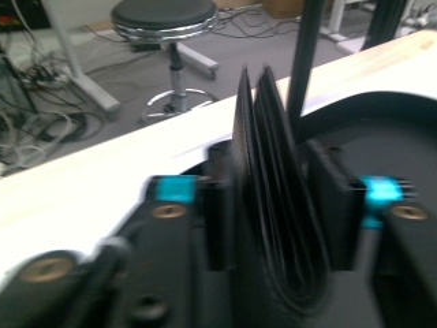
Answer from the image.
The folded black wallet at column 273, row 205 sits 4.4 in from the camera.
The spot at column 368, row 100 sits 10.0 in from the camera.
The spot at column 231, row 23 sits 89.5 in from the camera.
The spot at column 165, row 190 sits 3.5 in from the camera.
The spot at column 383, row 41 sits 42.6 in from the camera.
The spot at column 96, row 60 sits 70.8 in from the camera.
